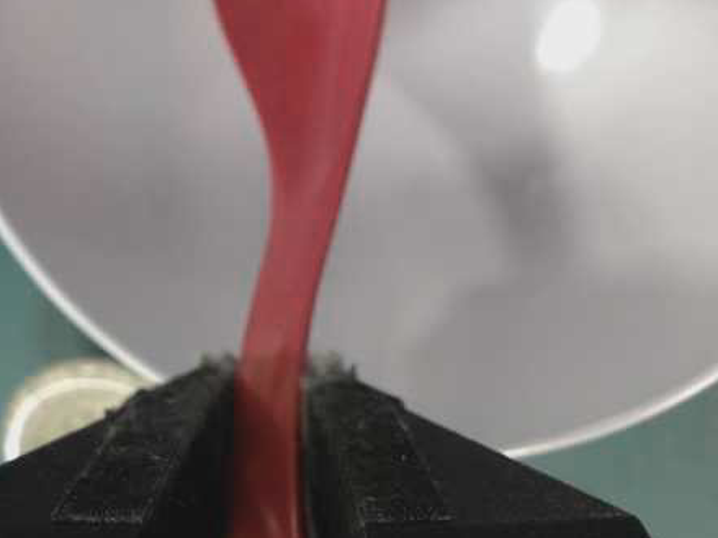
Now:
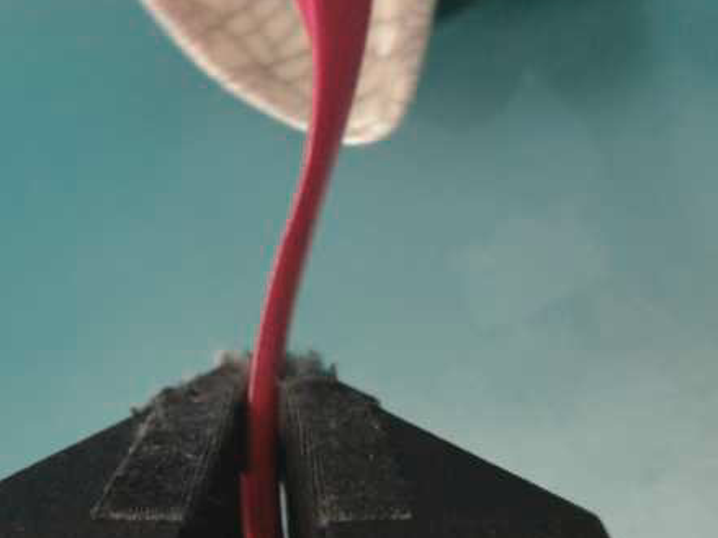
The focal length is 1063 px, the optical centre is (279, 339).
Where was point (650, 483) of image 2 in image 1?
out of view
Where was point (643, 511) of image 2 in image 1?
out of view
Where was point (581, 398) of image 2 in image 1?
out of view
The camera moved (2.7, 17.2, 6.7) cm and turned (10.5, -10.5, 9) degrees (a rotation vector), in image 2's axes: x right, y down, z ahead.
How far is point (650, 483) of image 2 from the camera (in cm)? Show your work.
Same point in image 1: out of view, so can't triangulate
Estimated depth: about 22.6 cm
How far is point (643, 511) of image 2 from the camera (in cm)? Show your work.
Same point in image 1: out of view, so can't triangulate
Estimated depth: about 22.9 cm
